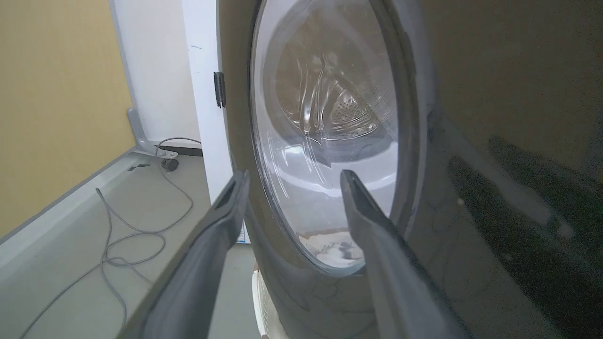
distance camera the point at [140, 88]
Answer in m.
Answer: 1.00 m
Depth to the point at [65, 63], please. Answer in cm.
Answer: 70 cm
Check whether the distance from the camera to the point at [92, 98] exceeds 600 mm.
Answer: Yes
